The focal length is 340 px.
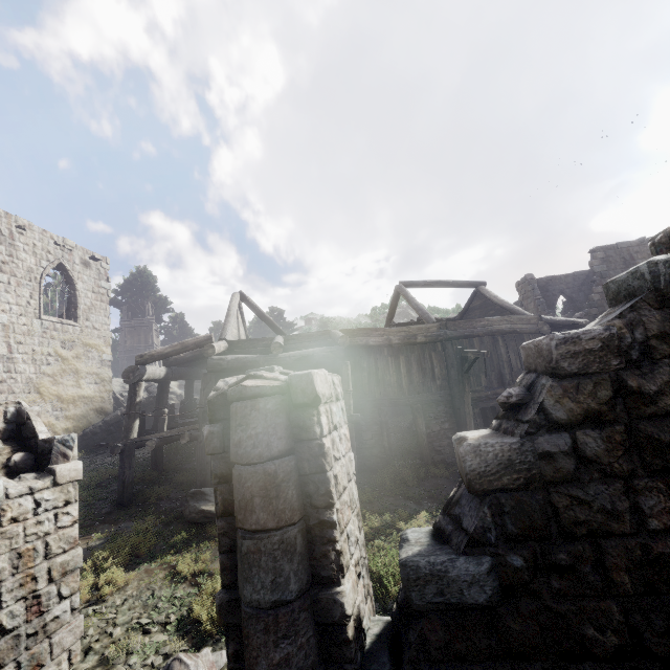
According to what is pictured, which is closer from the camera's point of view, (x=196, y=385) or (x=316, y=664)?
(x=316, y=664)

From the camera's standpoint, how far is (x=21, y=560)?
461 centimetres

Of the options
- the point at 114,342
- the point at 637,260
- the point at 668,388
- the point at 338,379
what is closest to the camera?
the point at 668,388

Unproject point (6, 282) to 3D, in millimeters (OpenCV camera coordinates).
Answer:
(-13716, -2209, 14000)

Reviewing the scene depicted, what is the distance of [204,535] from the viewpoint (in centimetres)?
852

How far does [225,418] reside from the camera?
3.67 m

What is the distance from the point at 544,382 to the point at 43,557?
7.05 m

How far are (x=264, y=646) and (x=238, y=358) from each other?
8768 mm

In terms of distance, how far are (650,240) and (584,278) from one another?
1046 inches

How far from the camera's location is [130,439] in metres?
10.3

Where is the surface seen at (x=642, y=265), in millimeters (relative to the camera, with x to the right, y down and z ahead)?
(2950, -668, 3217)

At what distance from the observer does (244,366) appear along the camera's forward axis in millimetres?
10992

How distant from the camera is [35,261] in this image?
605 inches

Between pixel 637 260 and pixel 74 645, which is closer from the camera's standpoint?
pixel 74 645

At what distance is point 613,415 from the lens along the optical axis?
10.0 ft

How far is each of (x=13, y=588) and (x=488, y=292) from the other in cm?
1999

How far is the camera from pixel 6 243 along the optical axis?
1427 centimetres

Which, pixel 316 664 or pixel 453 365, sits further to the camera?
pixel 453 365

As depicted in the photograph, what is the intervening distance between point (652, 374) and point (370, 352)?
36.0 ft

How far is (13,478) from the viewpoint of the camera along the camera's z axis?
16.9 ft

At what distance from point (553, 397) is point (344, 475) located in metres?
2.36

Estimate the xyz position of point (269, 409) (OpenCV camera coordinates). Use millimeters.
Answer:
(-653, 748, 3346)

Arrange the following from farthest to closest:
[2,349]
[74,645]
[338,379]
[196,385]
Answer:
[196,385]
[2,349]
[74,645]
[338,379]
